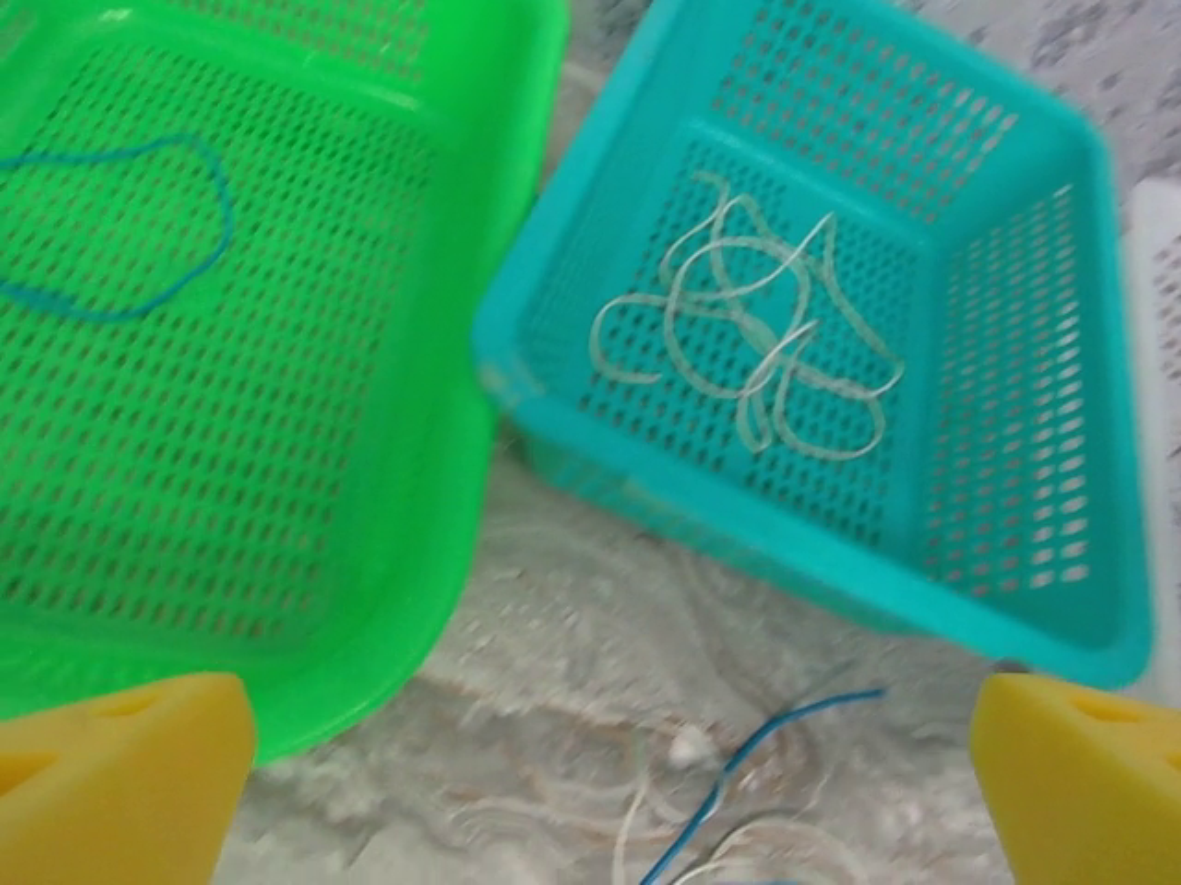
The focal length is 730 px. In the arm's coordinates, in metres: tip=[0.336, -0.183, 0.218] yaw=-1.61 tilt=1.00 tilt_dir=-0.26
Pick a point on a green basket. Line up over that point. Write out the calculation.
Green basket: pixel (277, 424)
Going straight down, the gripper lands at: (431, 803)
Error right in the picture: about -0.078 m
Error up in the picture: about 0.137 m
Picture right, in the arm's axes = (cos(yaw), sin(yaw)) = (cos(-1.61), sin(-1.61)) = (-0.039, -0.999)
Picture up, in the arm's axes = (-sin(yaw), cos(yaw)) = (0.999, -0.039)
Move = error right * picture right + error up * picture up = -0.078 * (-0.039, -0.999) + 0.137 * (0.999, -0.039) = (0.140, 0.073) m
New position = tip + move = (0.336, -0.183) + (0.140, 0.073) = (0.476, -0.110) m
Distance to move = sqrt(0.140^2 + 0.073^2) = 0.158 m
Lined up to begin with (within 0.02 m)? 0.158 >= 0.02, so no
